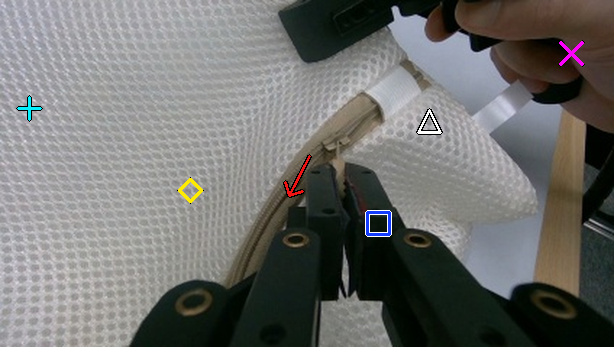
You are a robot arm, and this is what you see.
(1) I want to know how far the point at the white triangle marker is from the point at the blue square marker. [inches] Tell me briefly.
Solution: I get 3 in.
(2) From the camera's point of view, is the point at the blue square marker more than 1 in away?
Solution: yes
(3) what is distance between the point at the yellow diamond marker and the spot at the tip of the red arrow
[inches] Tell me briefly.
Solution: approx 3 in
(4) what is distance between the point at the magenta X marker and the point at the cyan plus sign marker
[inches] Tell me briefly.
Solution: roughly 9 in
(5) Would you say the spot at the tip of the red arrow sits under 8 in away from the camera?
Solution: yes
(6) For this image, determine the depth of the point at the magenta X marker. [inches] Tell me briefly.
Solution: 5 in or so.
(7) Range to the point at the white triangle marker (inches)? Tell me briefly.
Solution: 5 in from the camera.
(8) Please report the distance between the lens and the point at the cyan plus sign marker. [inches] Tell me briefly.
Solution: Close to 6 in.
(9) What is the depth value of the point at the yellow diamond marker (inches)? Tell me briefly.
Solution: Somewhere near 6 in.
